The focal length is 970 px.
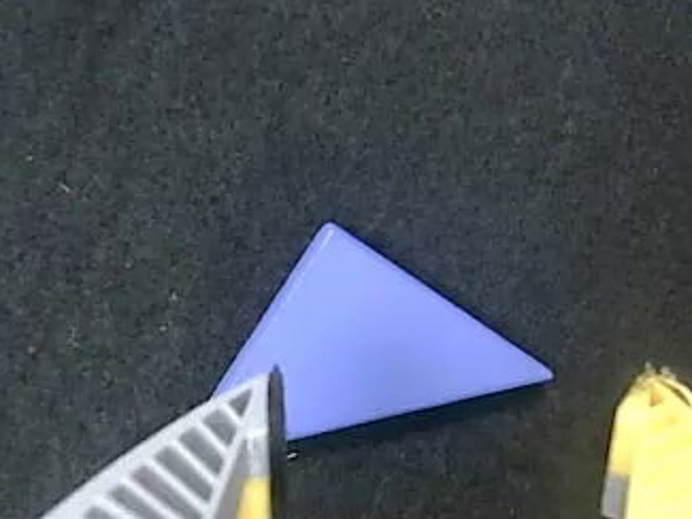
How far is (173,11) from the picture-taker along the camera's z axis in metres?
0.169

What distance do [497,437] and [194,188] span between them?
68 mm

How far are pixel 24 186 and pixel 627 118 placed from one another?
0.108 meters

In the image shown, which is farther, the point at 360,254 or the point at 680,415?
the point at 360,254

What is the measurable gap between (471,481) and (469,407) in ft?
0.042

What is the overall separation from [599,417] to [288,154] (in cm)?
7.2

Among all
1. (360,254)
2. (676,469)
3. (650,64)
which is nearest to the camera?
(676,469)

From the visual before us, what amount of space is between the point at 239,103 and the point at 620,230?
73 millimetres

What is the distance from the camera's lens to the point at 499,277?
0.173m

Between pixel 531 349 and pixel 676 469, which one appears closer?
pixel 676 469

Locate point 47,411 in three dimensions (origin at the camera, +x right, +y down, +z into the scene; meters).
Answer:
(-0.049, 0.025, 0.159)

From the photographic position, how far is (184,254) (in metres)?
0.165

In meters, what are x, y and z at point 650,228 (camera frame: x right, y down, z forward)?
(0.056, -0.006, 0.178)

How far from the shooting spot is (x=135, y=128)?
16.6cm

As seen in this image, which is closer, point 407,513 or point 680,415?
point 680,415

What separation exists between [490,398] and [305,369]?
38 mm

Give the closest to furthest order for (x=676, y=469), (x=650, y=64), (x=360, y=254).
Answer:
(x=676, y=469) → (x=360, y=254) → (x=650, y=64)

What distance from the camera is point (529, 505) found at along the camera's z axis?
0.169 m

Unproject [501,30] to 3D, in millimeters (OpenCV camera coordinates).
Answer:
(29, -42, 178)

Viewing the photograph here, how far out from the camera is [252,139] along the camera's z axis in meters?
0.169

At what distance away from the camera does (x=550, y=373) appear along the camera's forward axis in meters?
0.159

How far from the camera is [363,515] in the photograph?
0.542 ft

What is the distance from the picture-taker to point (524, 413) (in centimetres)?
17.0
